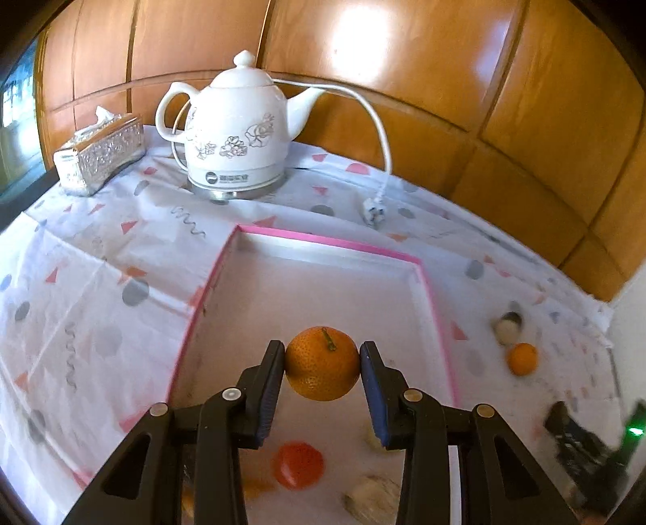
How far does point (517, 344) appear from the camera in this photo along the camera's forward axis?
21.7 centimetres

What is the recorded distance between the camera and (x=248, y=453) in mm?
122

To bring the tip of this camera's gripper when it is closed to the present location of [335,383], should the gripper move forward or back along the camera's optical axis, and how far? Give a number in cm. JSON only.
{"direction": "back", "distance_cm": 2.7}

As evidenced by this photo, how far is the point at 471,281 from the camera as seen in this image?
0.290m

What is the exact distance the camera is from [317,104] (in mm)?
337

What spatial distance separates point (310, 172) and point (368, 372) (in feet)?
1.178

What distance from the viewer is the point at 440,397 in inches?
6.41

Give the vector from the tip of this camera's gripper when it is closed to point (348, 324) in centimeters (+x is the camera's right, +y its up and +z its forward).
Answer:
(2.3, -0.1, 7.3)

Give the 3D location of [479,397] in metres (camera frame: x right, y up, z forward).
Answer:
(0.151, -0.111, 0.181)

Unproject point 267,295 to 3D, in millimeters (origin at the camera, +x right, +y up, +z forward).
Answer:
(-45, -12, 206)

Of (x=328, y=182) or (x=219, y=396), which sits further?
(x=328, y=182)

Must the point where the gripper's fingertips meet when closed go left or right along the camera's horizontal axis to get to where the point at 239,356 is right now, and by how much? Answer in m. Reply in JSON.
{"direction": "left", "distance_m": 0.058}

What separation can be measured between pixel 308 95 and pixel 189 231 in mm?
223

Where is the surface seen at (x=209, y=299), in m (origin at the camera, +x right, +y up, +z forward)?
(-0.083, -0.014, 0.171)

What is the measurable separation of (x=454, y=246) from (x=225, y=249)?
0.310 meters

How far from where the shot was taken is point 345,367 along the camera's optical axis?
0.347ft

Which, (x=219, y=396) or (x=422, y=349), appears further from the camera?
(x=422, y=349)

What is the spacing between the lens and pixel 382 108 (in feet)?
1.054

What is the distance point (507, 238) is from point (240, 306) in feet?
1.619

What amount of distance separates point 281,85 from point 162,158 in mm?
248

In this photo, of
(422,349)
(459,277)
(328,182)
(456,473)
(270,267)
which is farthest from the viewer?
(328,182)

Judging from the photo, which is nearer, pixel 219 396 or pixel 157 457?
pixel 157 457

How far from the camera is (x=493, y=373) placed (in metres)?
0.204

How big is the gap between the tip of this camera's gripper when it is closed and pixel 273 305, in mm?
81

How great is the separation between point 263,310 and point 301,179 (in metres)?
0.246

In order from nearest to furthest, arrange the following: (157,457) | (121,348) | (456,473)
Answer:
(157,457) → (456,473) → (121,348)

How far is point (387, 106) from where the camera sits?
0.317m
